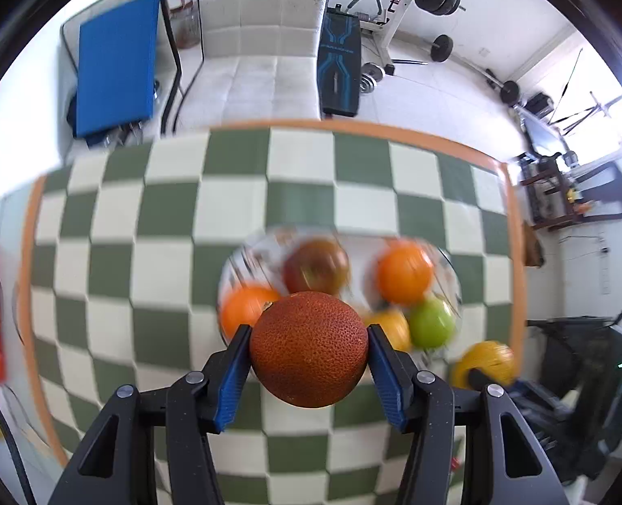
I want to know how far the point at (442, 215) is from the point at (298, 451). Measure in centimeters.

roughly 36.5cm

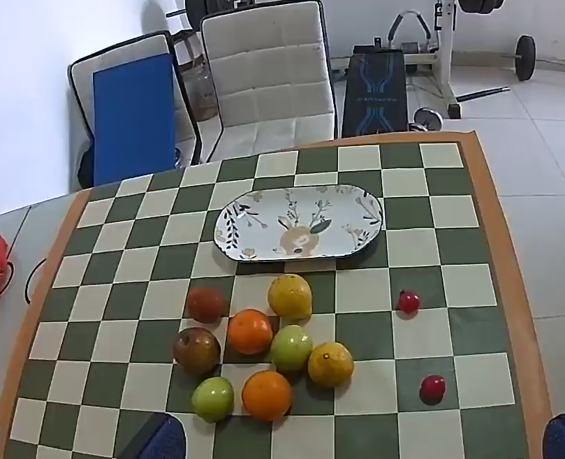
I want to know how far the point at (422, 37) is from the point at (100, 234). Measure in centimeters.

roughly 210.0cm

